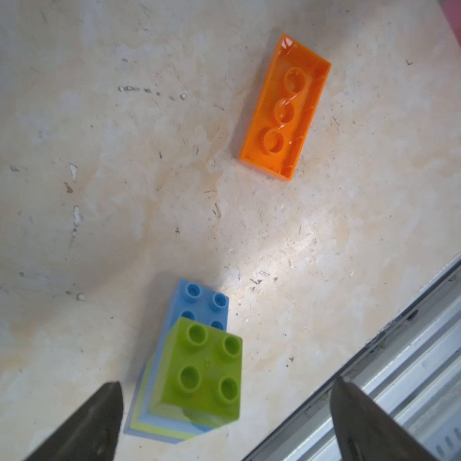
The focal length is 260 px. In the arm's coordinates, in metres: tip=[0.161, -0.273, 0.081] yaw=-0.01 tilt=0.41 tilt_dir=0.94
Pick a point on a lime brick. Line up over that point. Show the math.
Lime brick: at (203, 370)
Spot straight below the gripper: (219, 383)
Offset right in the image ≈ -0.005 m
Offset up in the image ≈ 0.005 m
Image right, in the arm's axes = (cos(yaw), sin(yaw)) = (cos(-0.01), sin(-0.01)) = (1.000, -0.010)
Image up, in the arm's axes = (-sin(yaw), cos(yaw)) = (0.010, 1.000)
Move = offset right * image right + offset up * image up = -0.005 * (1.000, -0.010) + 0.005 * (0.010, 1.000) = (-0.005, 0.005) m
Goal = tip + move = (0.161, -0.273) + (-0.005, 0.005) = (0.156, -0.268) m
Length of the move = sqrt((-0.005)^2 + 0.005^2) = 0.007 m
Lined up before the move (within 0.02 m)? 0.007 < 0.02, so yes
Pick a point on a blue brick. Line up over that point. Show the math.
Blue brick: at (195, 303)
Spot straight below the gripper: (219, 383)
Offset right in the image ≈ -0.002 m
Offset up in the image ≈ 0.016 m
Image right, in the arm's axes = (cos(yaw), sin(yaw)) = (cos(-0.01), sin(-0.01)) = (1.000, -0.010)
Image up, in the arm's axes = (-sin(yaw), cos(yaw)) = (0.010, 1.000)
Move = offset right * image right + offset up * image up = -0.002 * (1.000, -0.010) + 0.016 * (0.010, 1.000) = (-0.002, 0.016) m
Goal = tip + move = (0.161, -0.273) + (-0.002, 0.016) = (0.159, -0.257) m
Length of the move = sqrt((-0.002)^2 + 0.016^2) = 0.016 m
Lined up before the move (within 0.02 m)? 0.016 < 0.02, so yes
